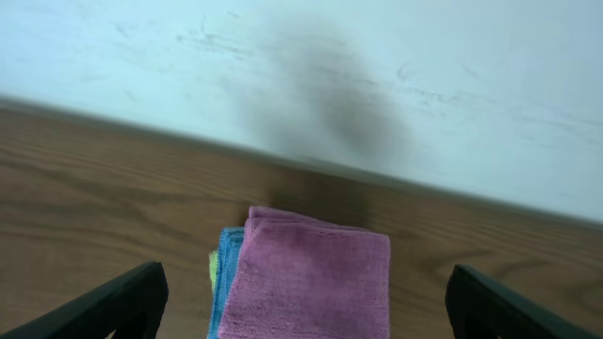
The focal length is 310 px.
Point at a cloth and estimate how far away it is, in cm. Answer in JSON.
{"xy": [308, 291], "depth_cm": 27.8}
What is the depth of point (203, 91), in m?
0.386
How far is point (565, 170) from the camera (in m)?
0.402
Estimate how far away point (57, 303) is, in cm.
32.7
